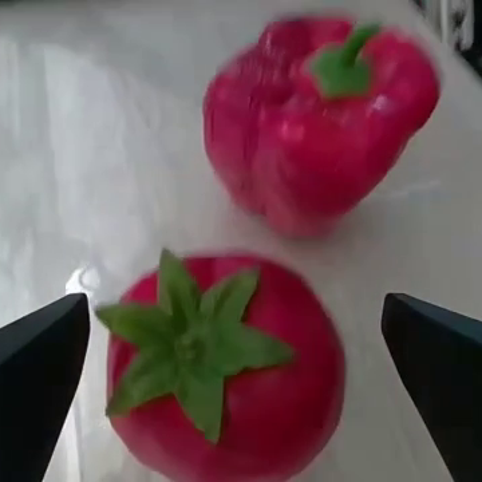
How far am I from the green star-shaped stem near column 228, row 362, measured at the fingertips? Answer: 0.6 inches
